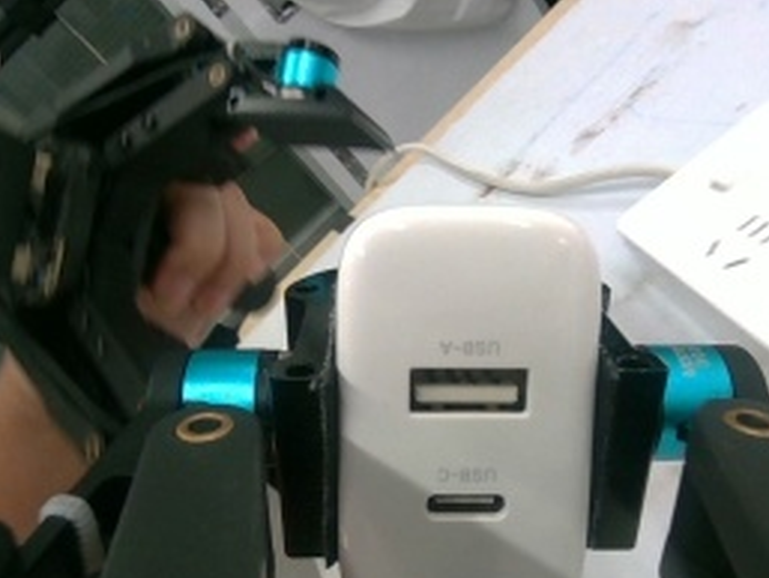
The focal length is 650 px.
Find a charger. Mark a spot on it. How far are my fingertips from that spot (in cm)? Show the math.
Where the fingertips would meet: at (439, 393), depth ≈ 11.2 cm
Charger: at (468, 432), depth ≈ 8.7 cm
Ahead = object depth - fingertip depth = 8.7 - 11.2 = -2.5 cm
Right of the fingertips ≈ 0.2 cm
Down from the fingertips ≈ 0.4 cm
Distance = √(ahead² + right² + down²) = √((-2.5)² + 0.2² + 0.4²) = 2.5 cm
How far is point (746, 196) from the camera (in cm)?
24.0
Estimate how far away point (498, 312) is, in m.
0.08
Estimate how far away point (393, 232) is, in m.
0.08
